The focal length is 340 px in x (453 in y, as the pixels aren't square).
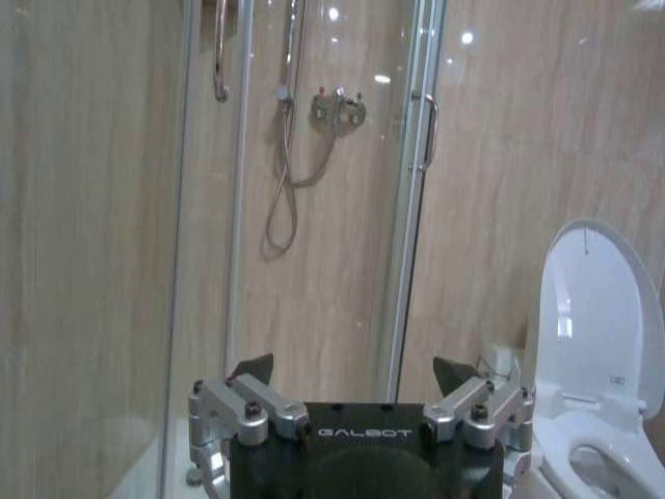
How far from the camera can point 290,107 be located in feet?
4.42

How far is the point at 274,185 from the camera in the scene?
4.486 feet

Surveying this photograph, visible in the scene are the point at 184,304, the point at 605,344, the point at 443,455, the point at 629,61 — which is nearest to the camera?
the point at 443,455

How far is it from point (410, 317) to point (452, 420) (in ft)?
4.24

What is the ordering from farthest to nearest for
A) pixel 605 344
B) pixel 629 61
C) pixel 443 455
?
pixel 629 61 → pixel 605 344 → pixel 443 455

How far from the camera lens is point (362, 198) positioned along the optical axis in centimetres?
137.4

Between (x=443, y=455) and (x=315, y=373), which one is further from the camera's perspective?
(x=315, y=373)

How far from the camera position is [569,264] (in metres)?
1.15

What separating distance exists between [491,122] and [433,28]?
1.822 ft

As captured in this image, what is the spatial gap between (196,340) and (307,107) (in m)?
0.95

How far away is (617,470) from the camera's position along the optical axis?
1056mm

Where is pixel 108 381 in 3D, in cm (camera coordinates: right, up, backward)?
(-53.9, -22.3, -77.8)

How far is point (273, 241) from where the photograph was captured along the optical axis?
1382 millimetres

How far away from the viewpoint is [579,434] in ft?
3.55

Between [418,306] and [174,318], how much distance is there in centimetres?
102.4

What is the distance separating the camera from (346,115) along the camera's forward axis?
1.35 metres

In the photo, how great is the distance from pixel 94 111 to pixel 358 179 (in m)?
0.90

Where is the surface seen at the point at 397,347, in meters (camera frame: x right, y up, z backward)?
(0.174, -0.210, -1.003)

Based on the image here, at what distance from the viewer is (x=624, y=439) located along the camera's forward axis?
109.3 centimetres

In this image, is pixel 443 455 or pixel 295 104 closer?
pixel 443 455

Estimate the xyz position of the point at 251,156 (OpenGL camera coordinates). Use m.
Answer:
(-0.341, 0.286, -1.315)

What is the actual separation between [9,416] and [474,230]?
1.43 meters

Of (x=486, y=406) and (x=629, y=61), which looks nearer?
(x=486, y=406)
